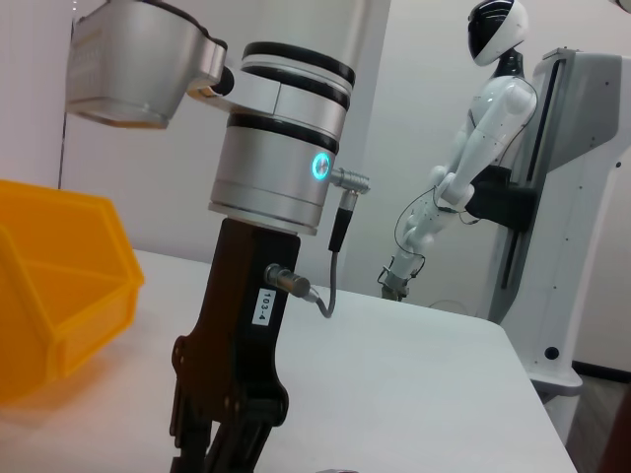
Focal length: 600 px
1. Find the distance between point <593, 126> and the camera.
approx. 1.82 m
2. Find the distance between point <290, 146> and the camera.
approx. 0.26 m
3. Find the distance between point <490, 261> and the camera.
approx. 2.09 m
4. Find the distance between point <327, 448> and the camera.
approx. 0.40 m
